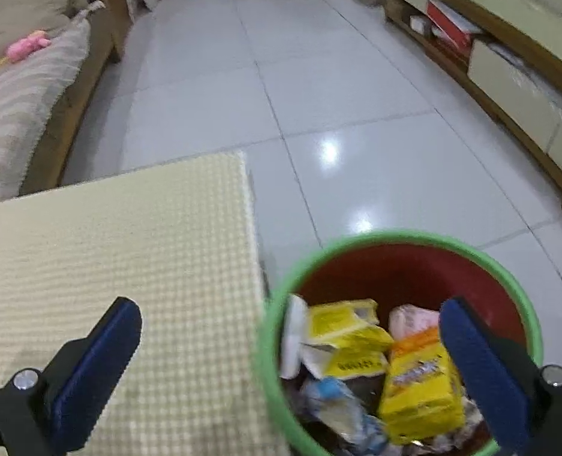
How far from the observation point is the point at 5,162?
0.685m

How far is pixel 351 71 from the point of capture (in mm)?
1459

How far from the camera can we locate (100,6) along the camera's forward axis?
4.611 ft

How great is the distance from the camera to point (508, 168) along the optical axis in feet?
3.368

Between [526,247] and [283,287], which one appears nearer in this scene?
[283,287]

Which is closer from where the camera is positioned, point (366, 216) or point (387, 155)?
point (366, 216)

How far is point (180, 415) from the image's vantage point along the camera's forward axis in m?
0.285

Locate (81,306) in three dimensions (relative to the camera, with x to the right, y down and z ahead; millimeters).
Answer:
(-218, 90, 358)

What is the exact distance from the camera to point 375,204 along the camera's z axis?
0.996 meters

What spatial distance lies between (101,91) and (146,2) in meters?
1.318

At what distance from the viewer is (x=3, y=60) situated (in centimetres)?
110.3

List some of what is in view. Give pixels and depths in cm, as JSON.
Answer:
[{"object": "torn yellow wrapper", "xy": [345, 335], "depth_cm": 33.1}, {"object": "yellow packet", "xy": [423, 389], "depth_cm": 25.0}, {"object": "checked cream table", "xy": [102, 275], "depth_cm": 38.2}]

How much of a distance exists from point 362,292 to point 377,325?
39 mm

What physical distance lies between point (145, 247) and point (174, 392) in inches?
6.79

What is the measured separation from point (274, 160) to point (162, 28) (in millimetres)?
1609

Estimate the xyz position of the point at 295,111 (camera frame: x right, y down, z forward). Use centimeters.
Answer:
(5.2, -42.2, 129.7)

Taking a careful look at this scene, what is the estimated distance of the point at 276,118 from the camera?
1284 millimetres

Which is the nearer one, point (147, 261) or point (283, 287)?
point (283, 287)
